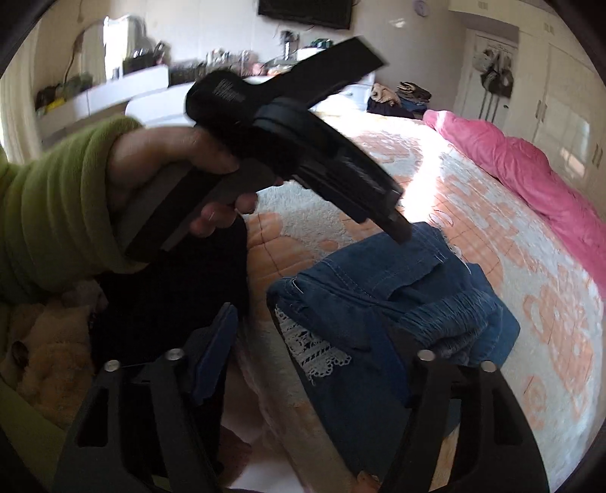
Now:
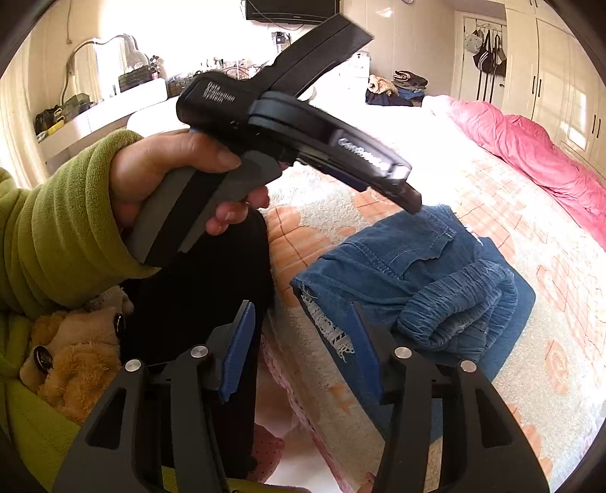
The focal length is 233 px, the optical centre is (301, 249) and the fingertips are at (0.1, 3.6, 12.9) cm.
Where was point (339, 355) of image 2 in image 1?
[307, 377]
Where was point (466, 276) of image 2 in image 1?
[458, 302]
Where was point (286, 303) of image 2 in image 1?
[259, 316]
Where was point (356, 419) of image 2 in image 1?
[320, 441]
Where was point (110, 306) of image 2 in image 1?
[85, 305]
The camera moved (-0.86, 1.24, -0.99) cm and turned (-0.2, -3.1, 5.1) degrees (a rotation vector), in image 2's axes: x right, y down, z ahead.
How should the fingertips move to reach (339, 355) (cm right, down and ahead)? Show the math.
In image 1: (307, 377)
Lens distortion: too large to triangulate
Depth by eye ≈ 16.0 cm
Right of the camera ≈ 2.9 cm
Down from the camera ≈ 8.0 cm
From the fingertips = (right, down, depth) - fingertips = (2.9, 8.0, 16.0) - (0.1, 3.6, 12.9) = (2.8, 4.4, 3.1) cm
If I closed now, would that point be between the fingertips? no
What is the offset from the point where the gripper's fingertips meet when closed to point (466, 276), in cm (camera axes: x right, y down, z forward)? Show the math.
In image 1: (458, 302)
Lens distortion: too large to triangulate
Depth by eye ≈ 14.2 cm
Right of the camera ≈ 12.5 cm
Down from the camera ≈ 2.0 cm
From the fingertips = (right, down, depth) - fingertips = (12.5, 2.0, 14.2) - (0.1, 3.6, 12.9) = (12.4, -1.6, 1.3) cm
If I closed now, would that point be between the fingertips? no
